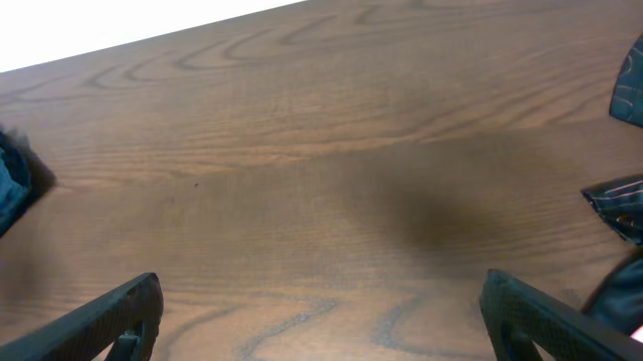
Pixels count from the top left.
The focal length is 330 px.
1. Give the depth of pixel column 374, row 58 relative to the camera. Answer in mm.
483 mm from the camera.
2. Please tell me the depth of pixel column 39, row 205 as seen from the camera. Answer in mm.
Roughly 496 mm.
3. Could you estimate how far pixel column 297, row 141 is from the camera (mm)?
Somewhere near 441 mm.
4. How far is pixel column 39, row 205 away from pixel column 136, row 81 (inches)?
My estimate is 10.1 in.
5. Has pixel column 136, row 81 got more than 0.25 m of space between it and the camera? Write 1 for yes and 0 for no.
1
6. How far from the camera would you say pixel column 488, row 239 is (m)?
Around 0.328 m.
